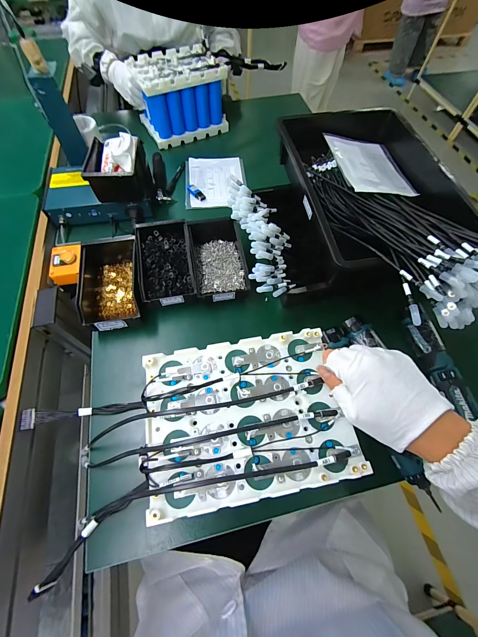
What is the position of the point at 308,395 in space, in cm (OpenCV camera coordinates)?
(8.5, 9.5, 32.9)

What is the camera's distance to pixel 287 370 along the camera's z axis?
34.3 cm

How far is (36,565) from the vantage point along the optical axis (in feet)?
1.279

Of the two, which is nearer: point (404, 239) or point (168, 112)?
point (404, 239)

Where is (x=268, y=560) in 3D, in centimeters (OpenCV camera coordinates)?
(4.6, 36.9, 40.8)

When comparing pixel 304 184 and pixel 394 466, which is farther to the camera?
pixel 304 184

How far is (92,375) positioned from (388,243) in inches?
21.62

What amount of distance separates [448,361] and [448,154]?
8.258 ft

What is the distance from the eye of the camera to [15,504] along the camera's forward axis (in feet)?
1.240

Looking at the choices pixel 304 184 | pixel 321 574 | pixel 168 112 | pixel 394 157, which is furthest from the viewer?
pixel 168 112

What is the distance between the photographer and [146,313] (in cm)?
51.5

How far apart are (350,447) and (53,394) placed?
1.701 feet

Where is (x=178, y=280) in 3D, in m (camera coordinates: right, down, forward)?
(-0.119, -0.074, 0.528)

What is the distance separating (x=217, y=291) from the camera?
0.519 meters

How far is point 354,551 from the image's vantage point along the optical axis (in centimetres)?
42.6

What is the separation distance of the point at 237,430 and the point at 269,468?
52 millimetres

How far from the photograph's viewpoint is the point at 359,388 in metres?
0.283

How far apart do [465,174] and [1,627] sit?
304.9 cm

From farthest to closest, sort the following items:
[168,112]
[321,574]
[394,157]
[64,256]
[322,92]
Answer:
[322,92] > [168,112] > [394,157] > [64,256] > [321,574]

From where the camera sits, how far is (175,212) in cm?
67.6

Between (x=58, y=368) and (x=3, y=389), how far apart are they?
0.108 meters

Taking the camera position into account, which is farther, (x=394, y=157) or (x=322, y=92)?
(x=322, y=92)

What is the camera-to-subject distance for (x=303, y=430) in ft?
1.013
